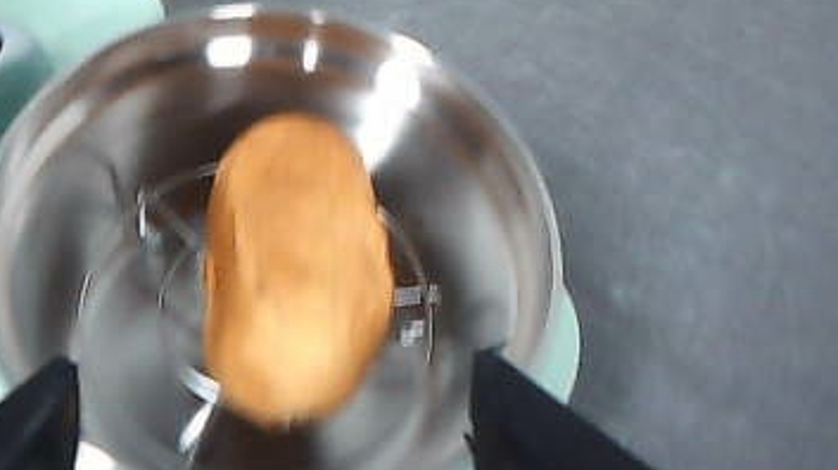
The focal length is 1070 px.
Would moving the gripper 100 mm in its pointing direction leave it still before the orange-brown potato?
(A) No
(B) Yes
B
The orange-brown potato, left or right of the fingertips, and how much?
6 mm to the right
